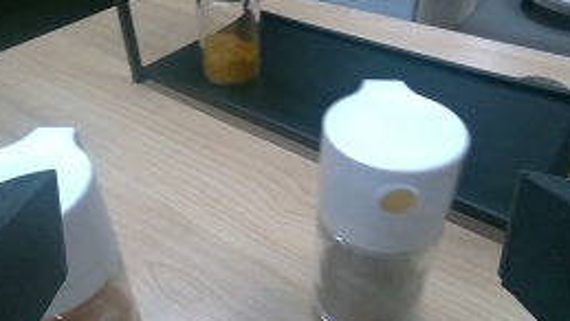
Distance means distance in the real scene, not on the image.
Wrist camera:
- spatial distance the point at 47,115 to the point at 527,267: 510 mm
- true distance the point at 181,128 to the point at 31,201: 403 mm
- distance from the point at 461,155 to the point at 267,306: 162 mm
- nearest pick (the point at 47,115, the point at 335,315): the point at 335,315
